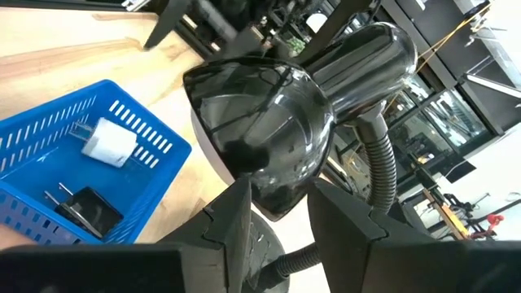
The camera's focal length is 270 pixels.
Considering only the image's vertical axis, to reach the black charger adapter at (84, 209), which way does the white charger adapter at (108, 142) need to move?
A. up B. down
B
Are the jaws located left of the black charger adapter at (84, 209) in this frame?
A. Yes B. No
B
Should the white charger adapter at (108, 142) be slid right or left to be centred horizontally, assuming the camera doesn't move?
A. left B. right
B
